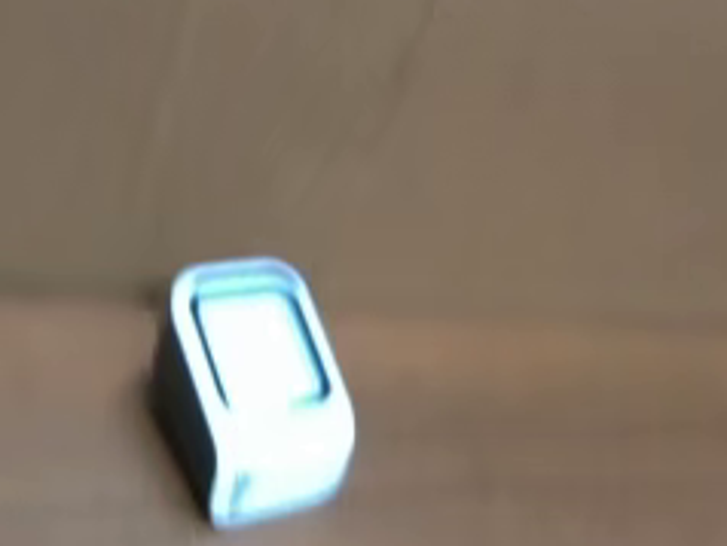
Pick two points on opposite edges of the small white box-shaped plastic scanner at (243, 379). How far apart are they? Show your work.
True span ≈ 15.0 cm
Opposite edges: (204, 263), (288, 512)
Apparent span = √((288 - 204)² + (512 - 263)²) = 263 px
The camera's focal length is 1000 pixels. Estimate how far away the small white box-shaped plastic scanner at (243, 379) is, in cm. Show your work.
Distance = focal length · true span / apparent span = 1000 · 15.0 / 263 = 57.0 cm
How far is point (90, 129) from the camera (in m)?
0.58
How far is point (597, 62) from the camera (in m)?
0.62
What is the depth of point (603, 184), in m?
0.70
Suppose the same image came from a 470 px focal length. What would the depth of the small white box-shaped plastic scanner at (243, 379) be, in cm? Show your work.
Distance = focal length · true span / apparent span = 470 · 15.0 / 263 = 26.8 cm
